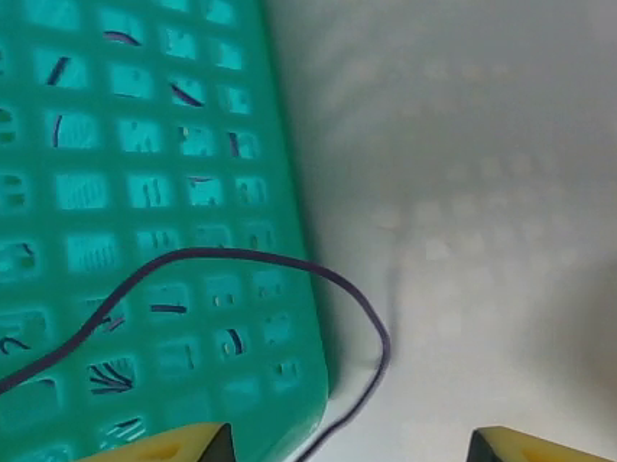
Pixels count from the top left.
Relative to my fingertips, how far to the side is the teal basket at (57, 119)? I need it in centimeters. 5.5 cm to the left
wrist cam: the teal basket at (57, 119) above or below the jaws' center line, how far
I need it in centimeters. 4.6 cm up
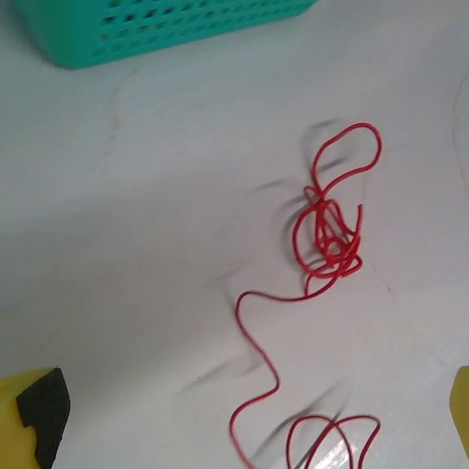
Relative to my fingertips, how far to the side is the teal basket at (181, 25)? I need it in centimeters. 4.1 cm to the left
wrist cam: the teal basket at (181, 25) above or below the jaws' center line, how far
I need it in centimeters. 8.5 cm up
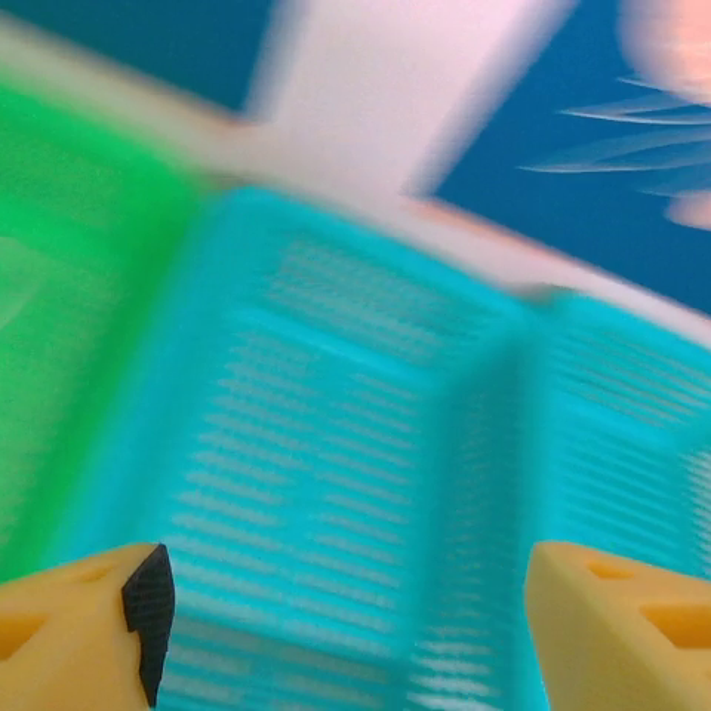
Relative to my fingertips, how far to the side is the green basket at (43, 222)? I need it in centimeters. 22.2 cm to the left
